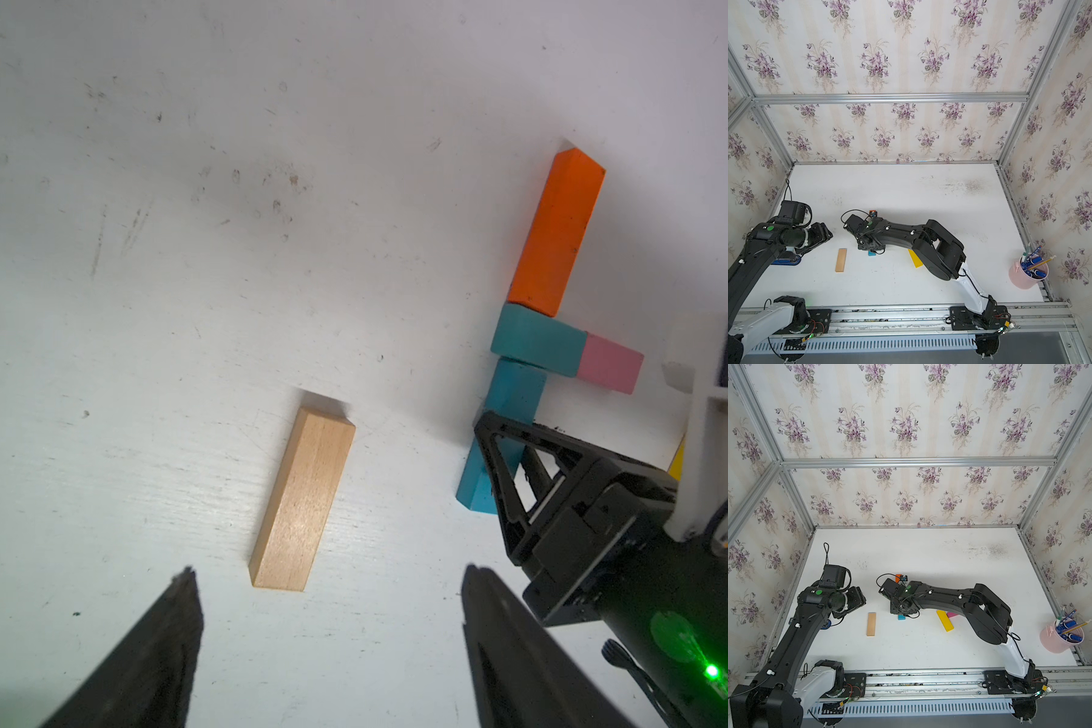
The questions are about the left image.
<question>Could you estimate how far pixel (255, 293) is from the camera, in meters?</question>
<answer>0.194 meters</answer>
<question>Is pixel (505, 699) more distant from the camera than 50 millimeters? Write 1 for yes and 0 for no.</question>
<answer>1</answer>
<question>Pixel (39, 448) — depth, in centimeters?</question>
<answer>16.8 centimeters</answer>
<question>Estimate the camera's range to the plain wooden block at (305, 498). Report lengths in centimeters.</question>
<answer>20.9 centimeters</answer>
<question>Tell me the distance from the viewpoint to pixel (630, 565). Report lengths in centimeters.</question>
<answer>18.0 centimeters</answer>
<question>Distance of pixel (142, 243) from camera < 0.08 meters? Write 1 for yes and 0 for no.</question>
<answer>0</answer>
